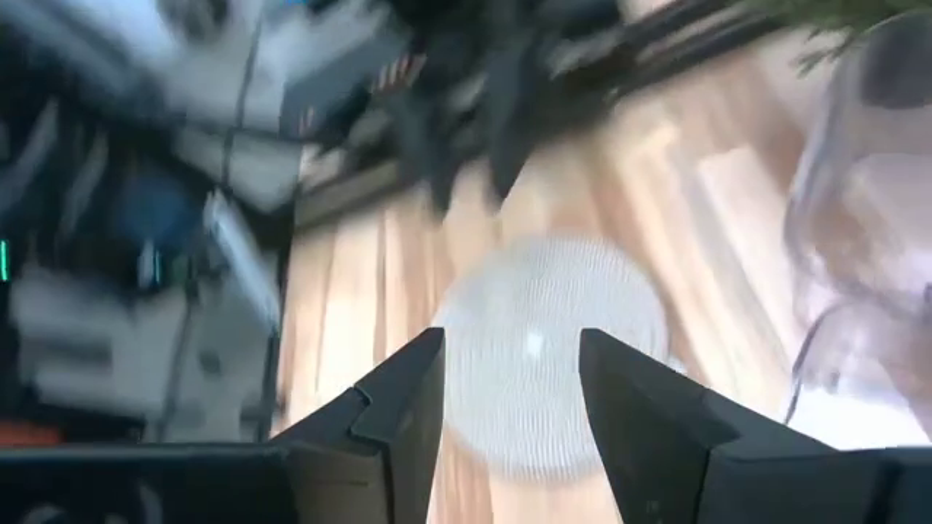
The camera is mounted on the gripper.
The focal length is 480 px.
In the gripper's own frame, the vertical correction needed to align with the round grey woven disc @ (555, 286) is 10 cm down.
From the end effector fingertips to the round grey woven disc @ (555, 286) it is 29 cm.
